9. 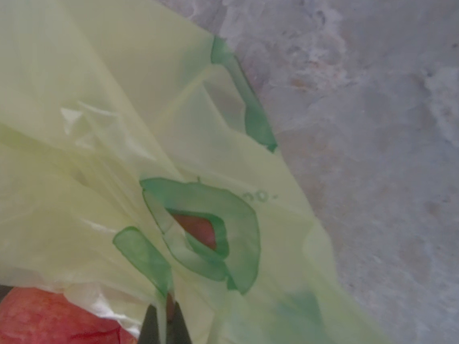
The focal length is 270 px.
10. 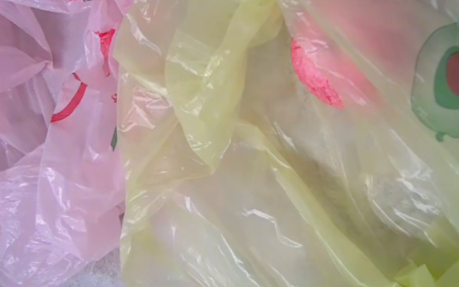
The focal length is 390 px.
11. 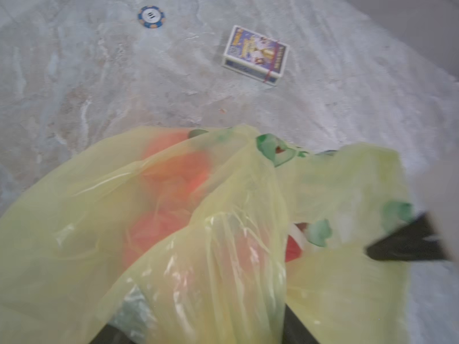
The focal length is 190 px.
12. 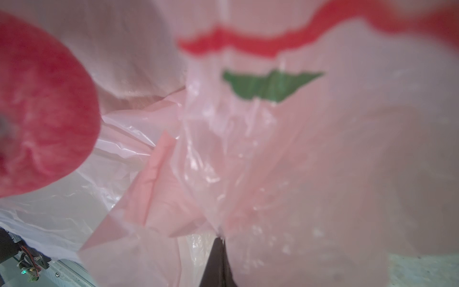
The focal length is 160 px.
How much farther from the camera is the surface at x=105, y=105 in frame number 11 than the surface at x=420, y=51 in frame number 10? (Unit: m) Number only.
0.079
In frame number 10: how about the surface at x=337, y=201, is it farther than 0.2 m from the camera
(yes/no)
Yes
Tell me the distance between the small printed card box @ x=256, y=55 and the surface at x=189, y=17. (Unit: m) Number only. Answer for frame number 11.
0.119
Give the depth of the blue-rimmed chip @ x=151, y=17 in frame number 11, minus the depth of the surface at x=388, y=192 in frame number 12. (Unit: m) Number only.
0.191
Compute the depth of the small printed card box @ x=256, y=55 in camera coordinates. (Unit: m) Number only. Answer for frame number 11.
0.299
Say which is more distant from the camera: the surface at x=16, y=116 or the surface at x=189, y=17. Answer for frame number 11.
surface at x=189, y=17
